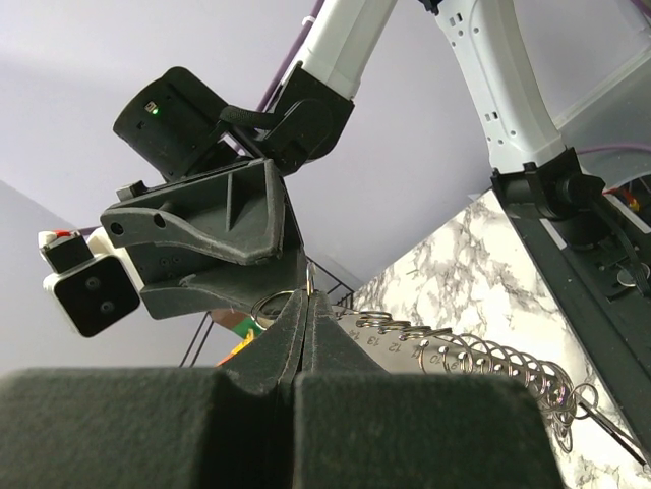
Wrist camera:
Is the surface at [492, 303] further back in the scene than the surface at [365, 279]? Answer yes or no. No
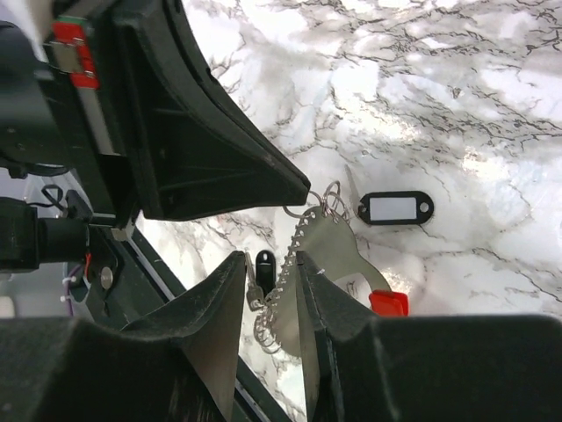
Is the surface at [530, 63] further back in the scene than the surface at [209, 249]? Answer yes or no. No
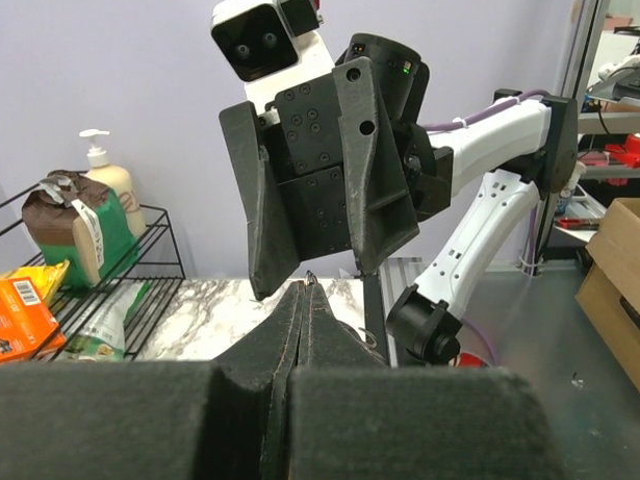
Is the surface at [207, 356] further back in the scene than the surface at [426, 383]? Answer yes or no. Yes
